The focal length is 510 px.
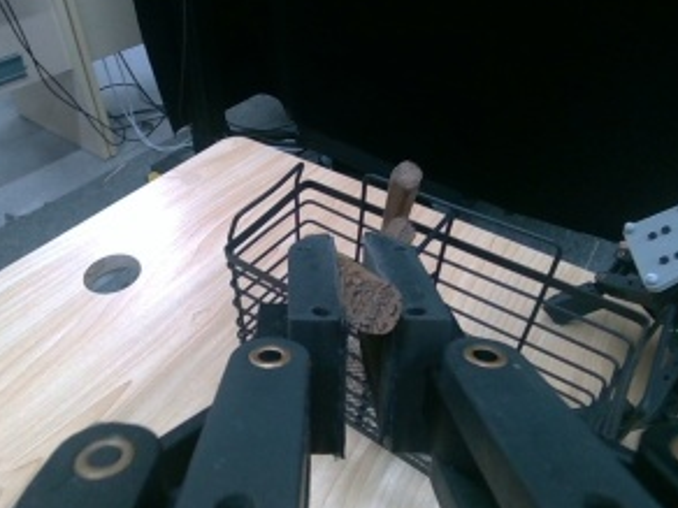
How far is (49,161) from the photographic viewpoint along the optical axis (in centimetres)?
167.0

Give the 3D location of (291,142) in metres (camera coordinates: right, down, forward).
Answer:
(-0.162, -0.370, 1.663)

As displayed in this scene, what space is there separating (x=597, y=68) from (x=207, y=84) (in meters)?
1.003

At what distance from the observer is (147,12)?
1.297 m

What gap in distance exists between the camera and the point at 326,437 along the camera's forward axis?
0.082 meters

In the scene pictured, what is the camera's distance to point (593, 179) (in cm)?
117.9

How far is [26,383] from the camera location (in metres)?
0.346

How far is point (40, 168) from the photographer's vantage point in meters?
1.635

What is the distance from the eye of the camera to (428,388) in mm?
81

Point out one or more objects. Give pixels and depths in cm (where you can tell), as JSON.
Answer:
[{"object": "black wire basket", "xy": [498, 274]}, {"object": "brown wooden utensil", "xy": [372, 298], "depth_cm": 8.5}]

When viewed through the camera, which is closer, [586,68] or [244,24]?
[586,68]

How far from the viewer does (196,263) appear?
17.60 inches

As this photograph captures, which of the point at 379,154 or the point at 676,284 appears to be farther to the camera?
the point at 379,154

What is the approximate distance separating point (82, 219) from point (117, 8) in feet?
2.174

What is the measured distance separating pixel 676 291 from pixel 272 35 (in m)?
1.475

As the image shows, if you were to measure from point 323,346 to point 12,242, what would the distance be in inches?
61.79

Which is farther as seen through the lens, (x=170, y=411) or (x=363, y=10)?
(x=363, y=10)

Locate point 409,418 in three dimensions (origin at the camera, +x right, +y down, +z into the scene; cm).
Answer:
(1.1, 2.7, 8.3)
